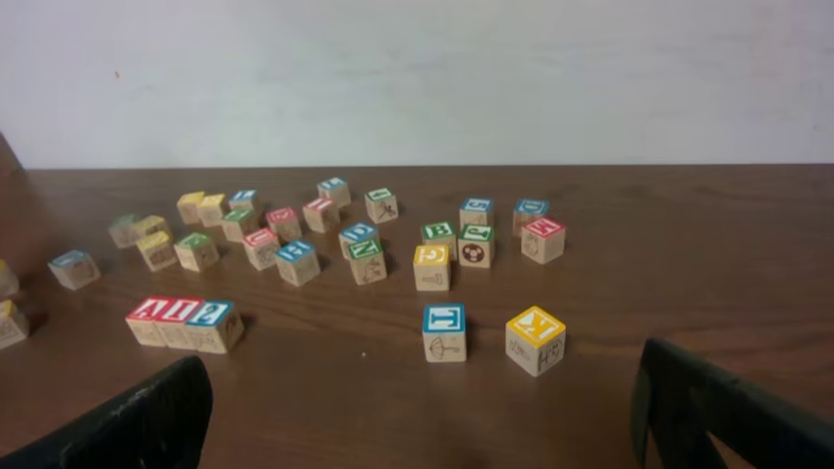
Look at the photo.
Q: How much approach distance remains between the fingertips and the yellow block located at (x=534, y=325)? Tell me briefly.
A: Around 170 mm forward.
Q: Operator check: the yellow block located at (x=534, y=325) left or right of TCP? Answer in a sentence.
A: Pretty sure it's right.
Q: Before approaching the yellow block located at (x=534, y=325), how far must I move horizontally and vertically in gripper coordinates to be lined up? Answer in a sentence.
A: It's 84 mm right and 110 mm down.
